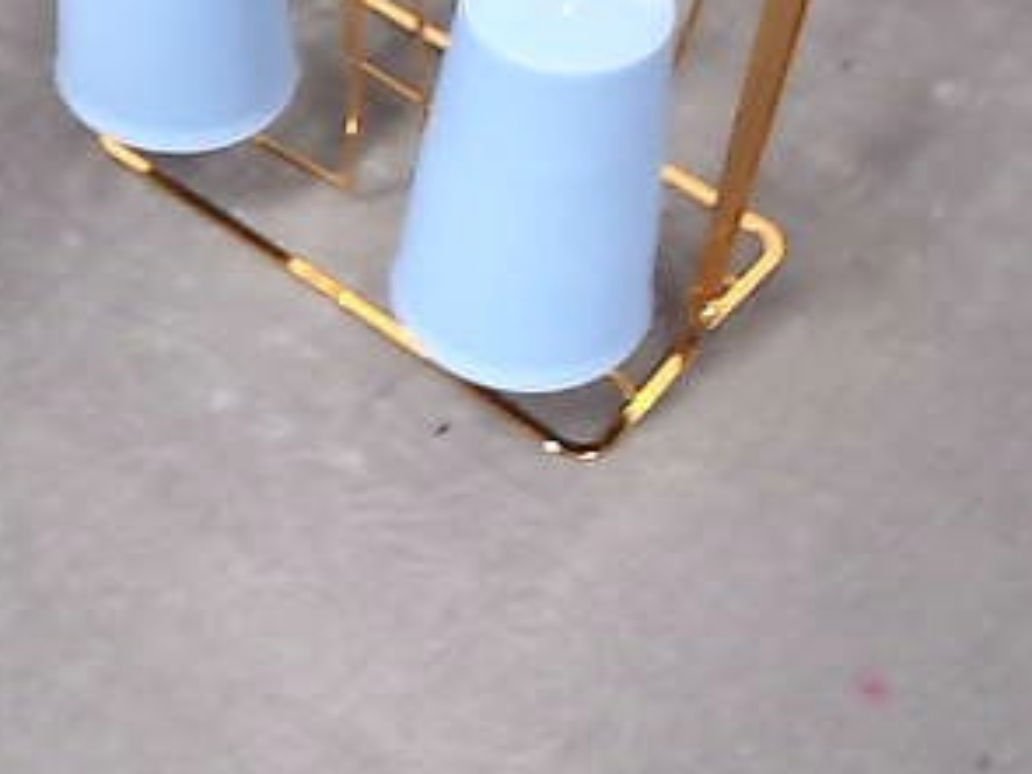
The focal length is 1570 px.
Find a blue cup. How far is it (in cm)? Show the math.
Location: (533, 215)
Opposite edges: (420, 152), (657, 172)
Apparent span = sqrt((657 - 420)^2 + (172 - 152)^2) = 238 px
Actual span: about 6.5 cm
Depth = focal length * actual span / apparent span = 1570 * 6.5 / 238 = 42.9 cm
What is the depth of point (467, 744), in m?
0.463
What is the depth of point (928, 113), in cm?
59.2
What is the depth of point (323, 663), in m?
0.475
